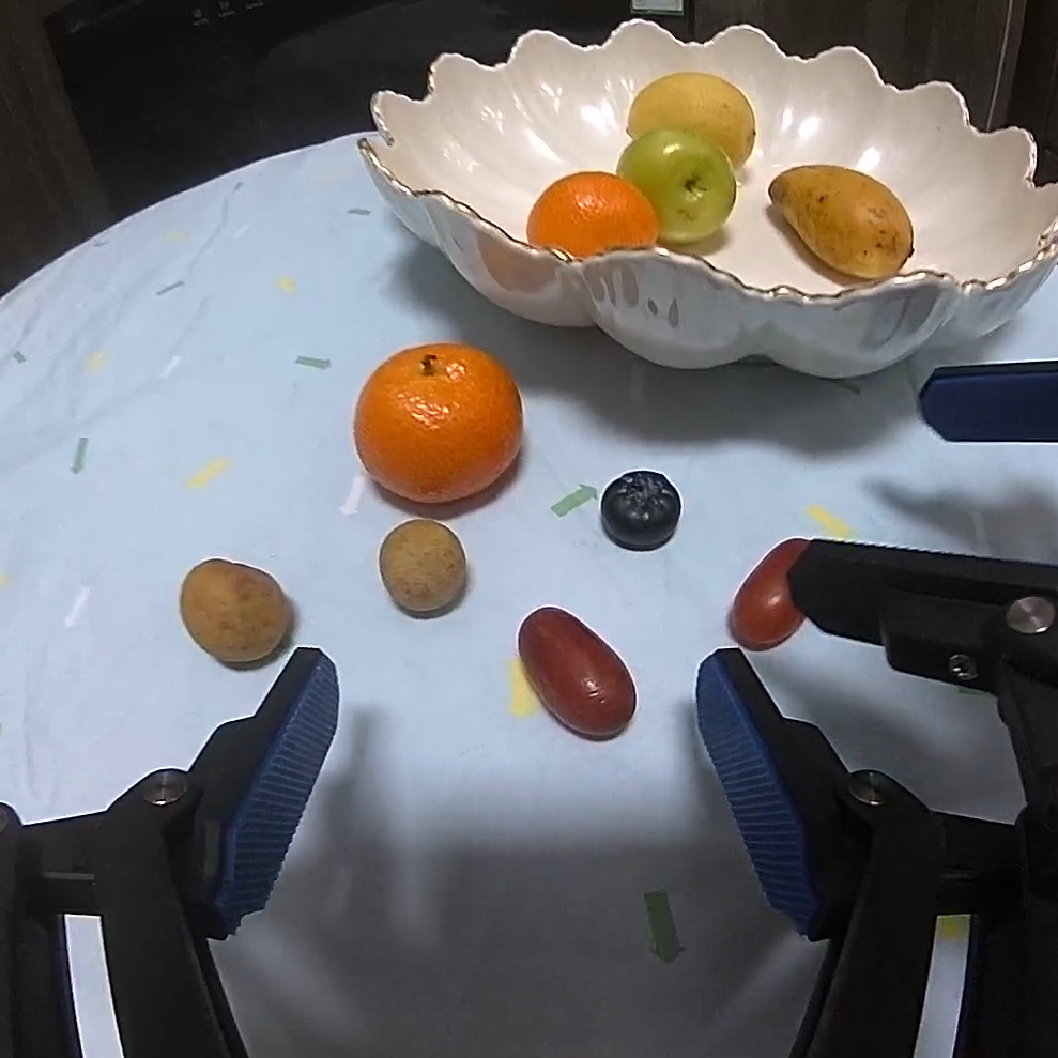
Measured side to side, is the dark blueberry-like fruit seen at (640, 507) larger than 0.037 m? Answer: no
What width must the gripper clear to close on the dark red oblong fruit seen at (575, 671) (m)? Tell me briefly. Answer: 0.019 m
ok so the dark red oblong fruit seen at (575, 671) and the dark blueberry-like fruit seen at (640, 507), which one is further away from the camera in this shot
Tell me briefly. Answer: Probably the dark blueberry-like fruit.
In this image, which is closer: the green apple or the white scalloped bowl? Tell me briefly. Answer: The closer one is the green apple.
